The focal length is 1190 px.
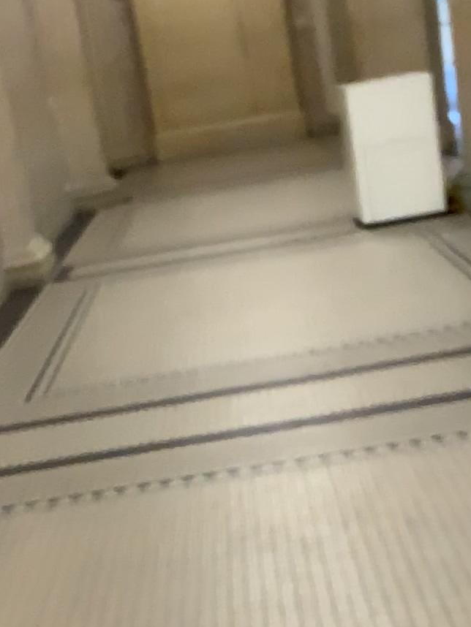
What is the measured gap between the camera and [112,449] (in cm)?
449

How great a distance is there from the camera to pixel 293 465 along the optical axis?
4041 millimetres

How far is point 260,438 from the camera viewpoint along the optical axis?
14.3 ft

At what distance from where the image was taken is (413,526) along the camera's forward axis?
339 centimetres
